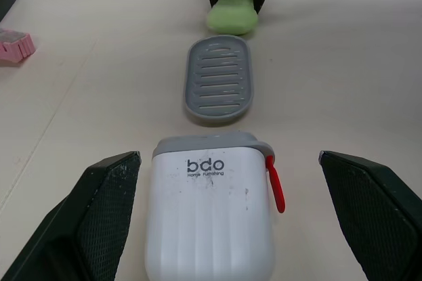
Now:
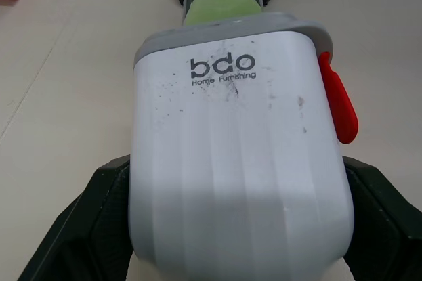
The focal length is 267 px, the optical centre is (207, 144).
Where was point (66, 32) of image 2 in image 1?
[69, 93]
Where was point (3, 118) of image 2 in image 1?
[9, 175]
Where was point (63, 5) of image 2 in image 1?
[65, 67]
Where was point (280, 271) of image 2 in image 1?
out of view
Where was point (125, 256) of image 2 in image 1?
on the gripper
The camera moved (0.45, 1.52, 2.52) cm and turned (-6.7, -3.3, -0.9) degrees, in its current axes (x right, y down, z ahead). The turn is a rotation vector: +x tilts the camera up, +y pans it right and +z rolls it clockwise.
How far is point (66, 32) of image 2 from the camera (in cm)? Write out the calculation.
Same point in image 1: (69, 93)
Lens distortion: small
Without the rotation = (69, 93) rotated by (6.7, 3.3, 0.9) degrees = (85, 60)
Shift in y = 60 − 32 = 28 px
Pixels from centre = 60 − 144 = -84 px
Depth = (focal length × move down − pixels from centre × move ahead) / shift = (267 × 1.52 − (-84) × 2.52) / 28 = (405.84 − (-211.68)) / 28 = 617.52 / 28 = 22.1 cm
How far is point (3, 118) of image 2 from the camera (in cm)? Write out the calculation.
Same point in image 1: (9, 175)
Lens distortion: small
Without the rotation = (9, 175) rotated by (6.7, 3.3, 0.9) degrees = (33, 140)
Shift in x = 33 − 3 = 30 px
Pixels from centre = 33 − 207 = -174 px
Depth = (focal length × move right − pixels from centre × move ahead) / shift = (267 × 0.45 − (-174) × 2.52) / 30 = (120.15 − (-438.48)) / 30 = 558.63 / 30 = 18.6 cm
